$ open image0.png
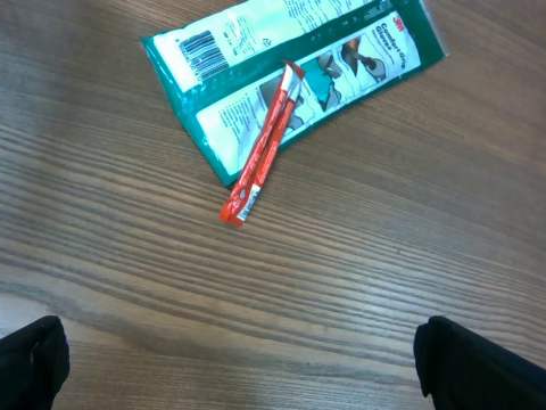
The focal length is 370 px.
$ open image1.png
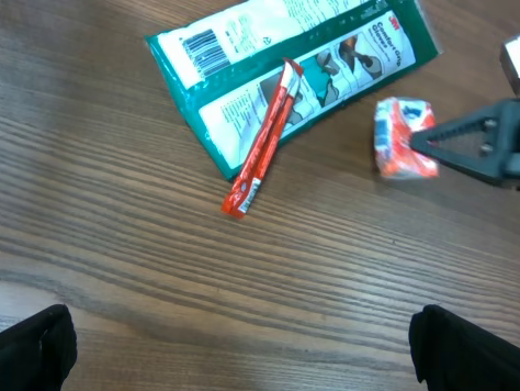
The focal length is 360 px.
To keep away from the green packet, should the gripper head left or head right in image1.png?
left
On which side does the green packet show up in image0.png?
right
